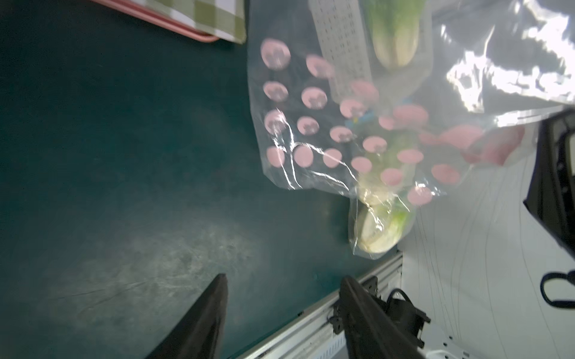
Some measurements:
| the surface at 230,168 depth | 277 mm |
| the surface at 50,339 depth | 176 mm |
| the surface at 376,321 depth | 67 mm |
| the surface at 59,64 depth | 169 mm |
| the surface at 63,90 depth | 171 mm |
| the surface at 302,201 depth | 374 mm |
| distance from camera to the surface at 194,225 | 251 mm |
